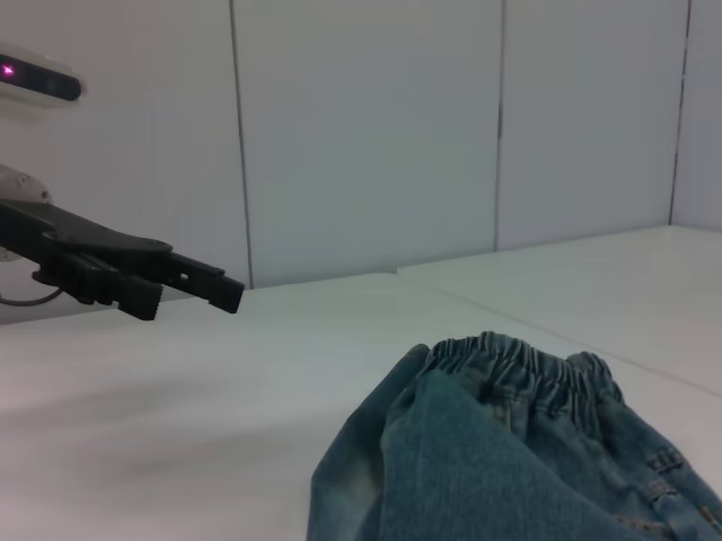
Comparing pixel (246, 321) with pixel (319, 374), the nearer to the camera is pixel (319, 374).
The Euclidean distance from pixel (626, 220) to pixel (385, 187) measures 45cm.
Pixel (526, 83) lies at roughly 97cm from the camera.
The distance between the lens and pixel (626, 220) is 112cm.
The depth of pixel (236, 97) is 80cm.
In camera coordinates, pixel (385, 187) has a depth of 91cm.
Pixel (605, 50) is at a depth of 102cm.
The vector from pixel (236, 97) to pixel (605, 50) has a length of 56cm.
